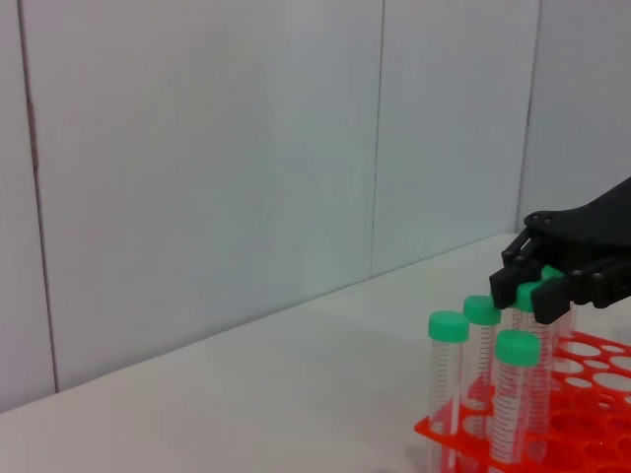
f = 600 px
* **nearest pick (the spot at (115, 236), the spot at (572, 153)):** The spot at (115, 236).
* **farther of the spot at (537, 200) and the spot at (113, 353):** The spot at (537, 200).
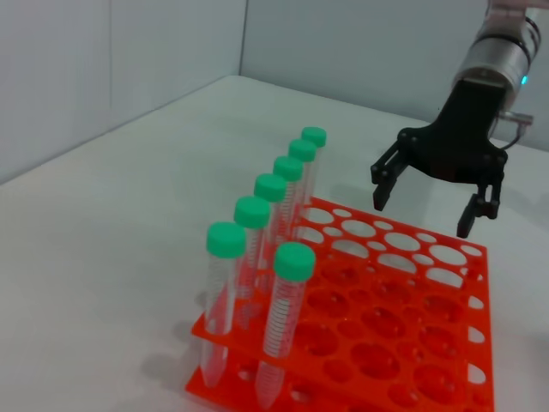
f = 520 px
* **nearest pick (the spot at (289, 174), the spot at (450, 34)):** The spot at (289, 174).
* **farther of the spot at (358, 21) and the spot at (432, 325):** The spot at (358, 21).
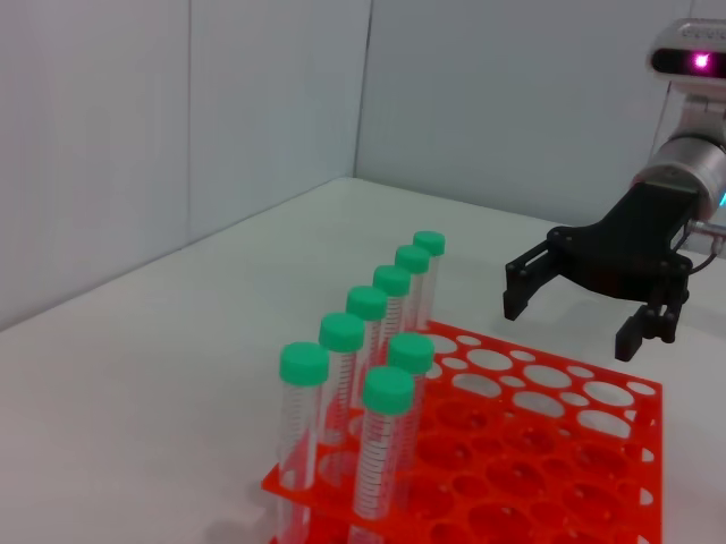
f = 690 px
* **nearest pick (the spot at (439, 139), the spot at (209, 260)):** The spot at (209, 260).
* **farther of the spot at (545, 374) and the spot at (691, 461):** The spot at (545, 374).
